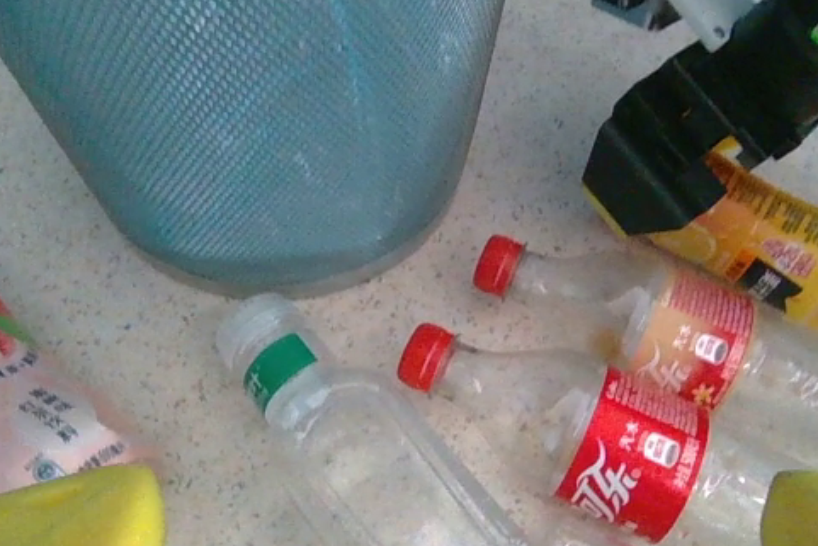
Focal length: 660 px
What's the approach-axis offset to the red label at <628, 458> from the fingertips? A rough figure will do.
about 129 millimetres

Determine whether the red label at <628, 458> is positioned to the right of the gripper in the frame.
yep

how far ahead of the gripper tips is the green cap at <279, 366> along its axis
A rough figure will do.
about 160 millimetres

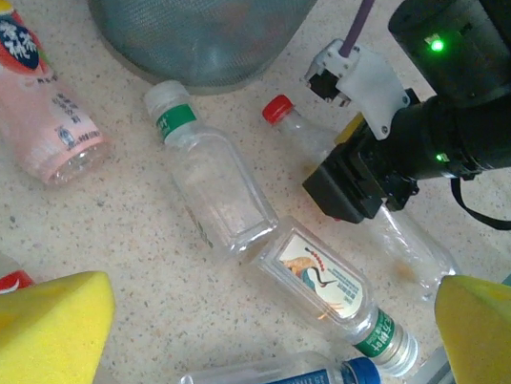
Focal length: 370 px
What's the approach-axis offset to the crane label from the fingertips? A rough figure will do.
about 150 millimetres

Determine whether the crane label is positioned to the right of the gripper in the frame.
yep

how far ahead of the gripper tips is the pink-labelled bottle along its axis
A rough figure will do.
about 191 millimetres

